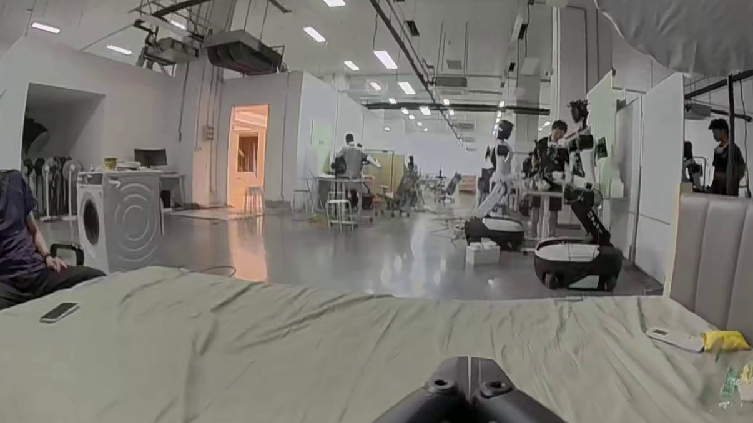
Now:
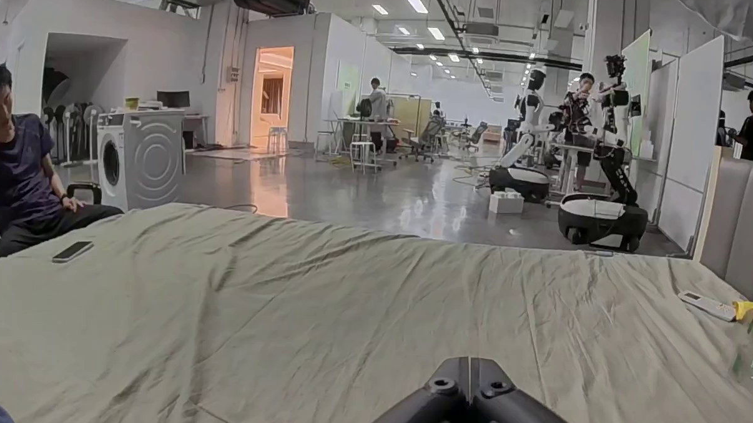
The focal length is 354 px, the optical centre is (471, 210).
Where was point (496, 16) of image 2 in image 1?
[464, 67]
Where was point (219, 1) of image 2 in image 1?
[194, 59]
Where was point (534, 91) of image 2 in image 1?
[503, 141]
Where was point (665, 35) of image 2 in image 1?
[629, 72]
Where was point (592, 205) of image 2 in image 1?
[567, 249]
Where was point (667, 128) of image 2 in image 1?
[635, 165]
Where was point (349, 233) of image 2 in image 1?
[325, 295]
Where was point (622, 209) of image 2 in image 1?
[596, 250]
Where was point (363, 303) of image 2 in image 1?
[339, 363]
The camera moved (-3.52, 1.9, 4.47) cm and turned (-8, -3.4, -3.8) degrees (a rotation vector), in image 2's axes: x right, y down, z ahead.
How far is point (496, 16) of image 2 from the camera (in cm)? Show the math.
Same point in image 1: (464, 67)
Lens distortion: too large to triangulate
Depth ~ 725.6 cm
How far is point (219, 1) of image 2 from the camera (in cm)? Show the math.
Same point in image 1: (194, 59)
Lens distortion: too large to triangulate
Depth ~ 541.7 cm
